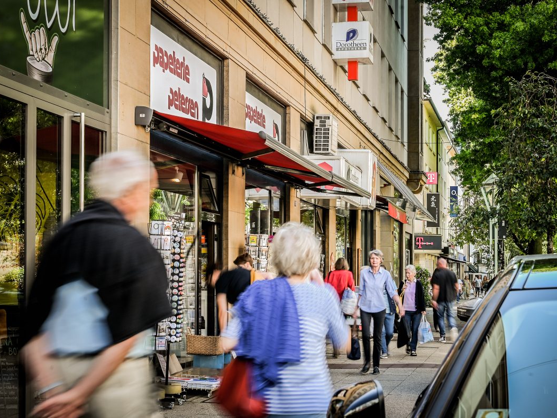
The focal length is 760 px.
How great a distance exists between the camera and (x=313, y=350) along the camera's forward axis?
141 inches

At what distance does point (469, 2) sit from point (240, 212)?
13.6 meters

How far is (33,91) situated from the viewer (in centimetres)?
694

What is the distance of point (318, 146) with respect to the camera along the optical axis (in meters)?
18.1

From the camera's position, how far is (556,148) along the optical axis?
1544 cm

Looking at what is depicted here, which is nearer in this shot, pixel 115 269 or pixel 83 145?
pixel 115 269

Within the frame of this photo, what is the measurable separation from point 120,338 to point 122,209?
56 cm

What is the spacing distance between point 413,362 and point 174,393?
17.5 feet

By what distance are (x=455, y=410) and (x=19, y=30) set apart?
5.68 m

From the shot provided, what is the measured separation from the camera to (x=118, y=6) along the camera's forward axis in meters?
8.53

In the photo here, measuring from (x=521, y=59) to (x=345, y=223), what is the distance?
7.18 m

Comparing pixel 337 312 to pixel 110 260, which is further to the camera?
pixel 337 312

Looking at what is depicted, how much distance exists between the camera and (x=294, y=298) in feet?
11.8

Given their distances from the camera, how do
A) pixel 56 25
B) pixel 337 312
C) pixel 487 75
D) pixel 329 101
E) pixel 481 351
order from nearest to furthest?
pixel 481 351
pixel 337 312
pixel 56 25
pixel 329 101
pixel 487 75

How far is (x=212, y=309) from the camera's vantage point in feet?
41.0

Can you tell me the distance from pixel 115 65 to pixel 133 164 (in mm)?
5723

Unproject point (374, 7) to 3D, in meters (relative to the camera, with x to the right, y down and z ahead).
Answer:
(3.27, -6.86, 25.86)

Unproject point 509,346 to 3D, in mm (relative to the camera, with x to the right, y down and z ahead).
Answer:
(811, 481, 2670)

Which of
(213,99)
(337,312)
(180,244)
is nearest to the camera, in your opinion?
(337,312)

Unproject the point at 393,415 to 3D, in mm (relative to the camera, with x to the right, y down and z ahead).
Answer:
(1168, 2096, 7743)

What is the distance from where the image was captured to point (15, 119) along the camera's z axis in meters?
6.73

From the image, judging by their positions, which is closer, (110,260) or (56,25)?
(110,260)

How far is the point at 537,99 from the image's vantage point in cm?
1680
